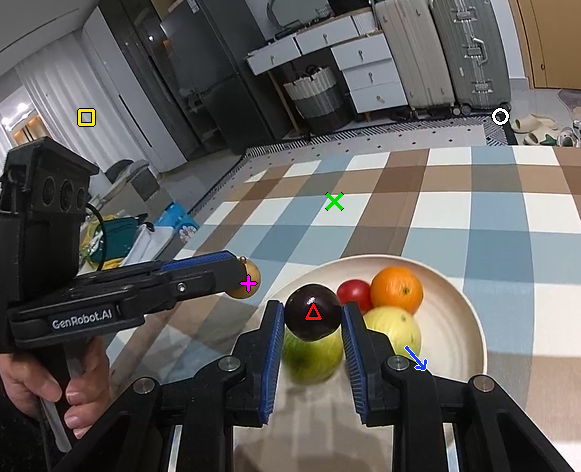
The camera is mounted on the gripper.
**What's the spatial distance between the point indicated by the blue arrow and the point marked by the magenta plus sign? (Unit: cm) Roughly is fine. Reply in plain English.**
Straight-line distance, the point indicated by the blue arrow to the point marked by the magenta plus sign: 13 centimeters.

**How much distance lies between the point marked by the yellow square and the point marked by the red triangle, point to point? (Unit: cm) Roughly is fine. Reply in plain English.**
distance from the point marked by the yellow square to the point marked by the red triangle is roughly 380 centimeters

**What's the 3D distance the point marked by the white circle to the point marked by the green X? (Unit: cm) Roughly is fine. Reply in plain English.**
distance from the point marked by the white circle to the point marked by the green X is roughly 145 centimeters

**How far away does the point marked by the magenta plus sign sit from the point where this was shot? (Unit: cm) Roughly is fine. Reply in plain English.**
From the viewpoint of this photo, the point marked by the magenta plus sign is 18 centimeters away.

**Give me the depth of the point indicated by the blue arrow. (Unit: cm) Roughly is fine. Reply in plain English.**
The distance between the lens and the point indicated by the blue arrow is 7 centimeters.

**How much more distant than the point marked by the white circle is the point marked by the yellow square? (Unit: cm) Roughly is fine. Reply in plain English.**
Seen from the camera, the point marked by the yellow square lies further off than the point marked by the white circle by about 144 centimeters.

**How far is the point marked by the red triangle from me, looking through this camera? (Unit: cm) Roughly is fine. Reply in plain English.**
The image puts the point marked by the red triangle at a depth of 11 centimeters.

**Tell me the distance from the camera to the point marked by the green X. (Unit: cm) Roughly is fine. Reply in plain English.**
In camera coordinates, the point marked by the green X has a depth of 39 centimeters.

